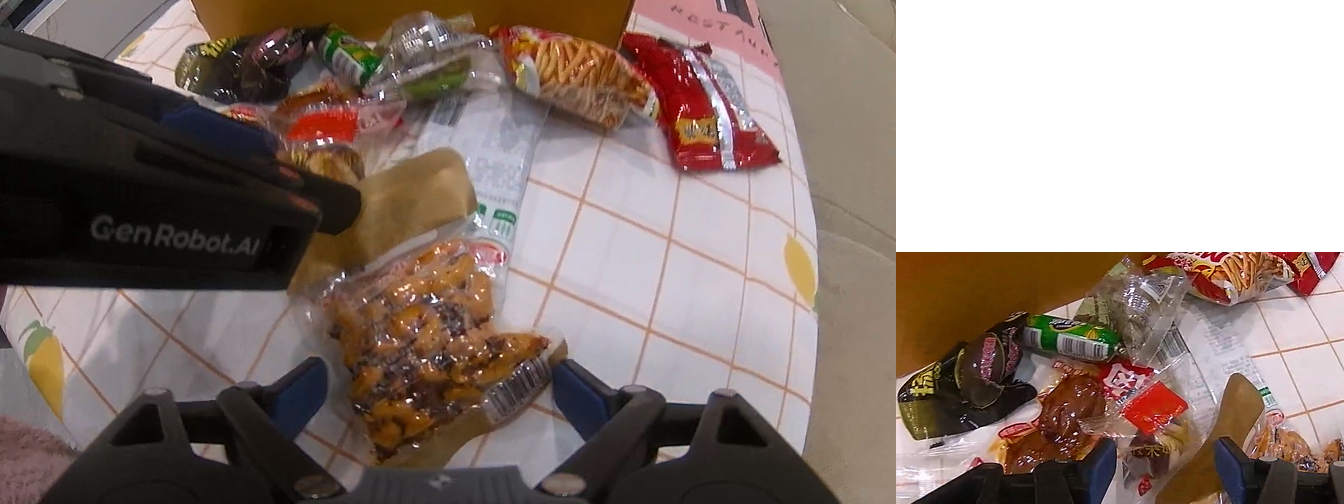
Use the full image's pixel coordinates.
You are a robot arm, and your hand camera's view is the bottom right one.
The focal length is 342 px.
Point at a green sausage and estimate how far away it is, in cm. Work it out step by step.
Position in the image: (1073, 338)
Edges: (1068, 356), (1075, 320)
Size in pixels = sqrt((1075 - 1068)^2 + (356 - 320)^2) = 37 px
Actual size: about 2.2 cm
Distance = focal length * actual size / size in pixels = 342 * 2.2 / 37 = 20.3 cm
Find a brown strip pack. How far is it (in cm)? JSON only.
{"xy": [1203, 465], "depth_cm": 16.3}
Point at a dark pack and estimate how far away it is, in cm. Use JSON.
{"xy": [968, 388], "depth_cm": 17.6}
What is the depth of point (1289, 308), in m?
0.261
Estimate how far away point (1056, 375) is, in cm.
20.3
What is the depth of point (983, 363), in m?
0.177
